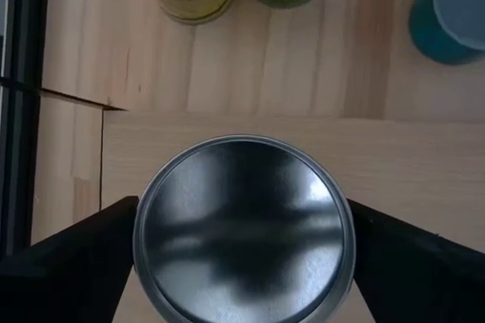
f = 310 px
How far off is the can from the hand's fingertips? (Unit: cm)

about 2.1 centimetres

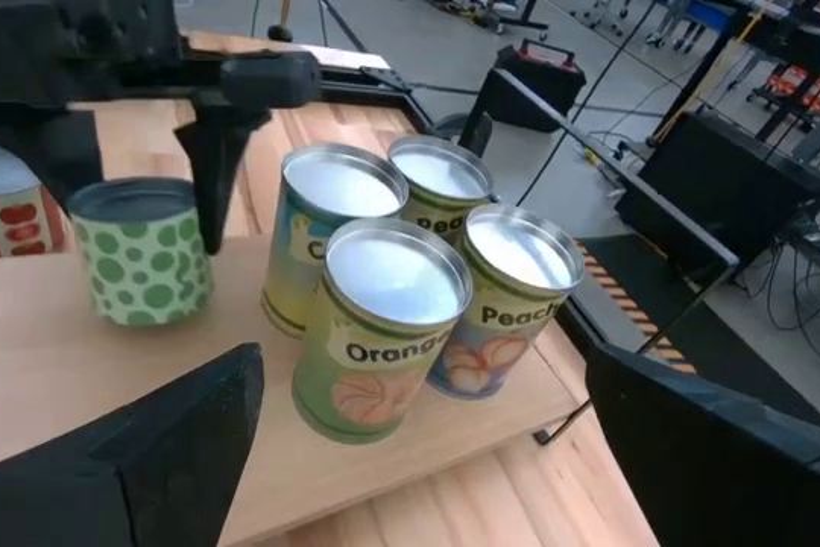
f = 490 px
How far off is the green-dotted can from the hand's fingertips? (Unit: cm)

about 17.1 centimetres

